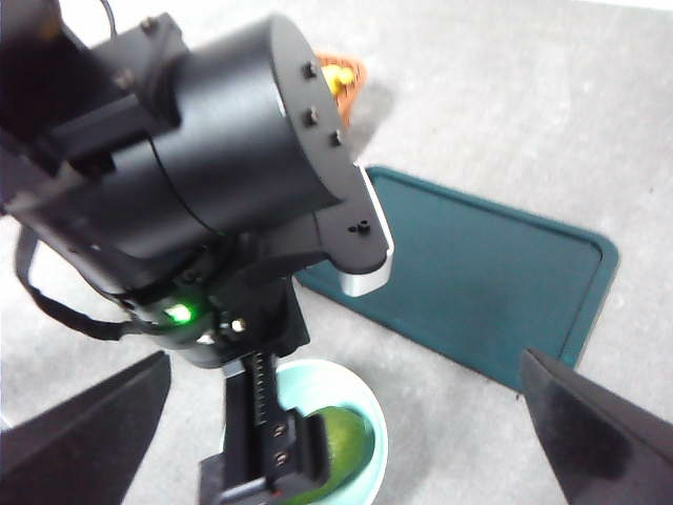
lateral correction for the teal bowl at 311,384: left
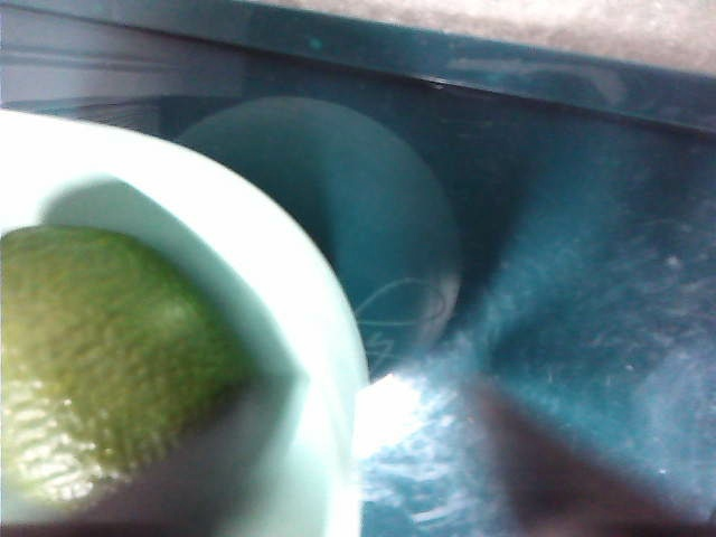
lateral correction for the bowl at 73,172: left
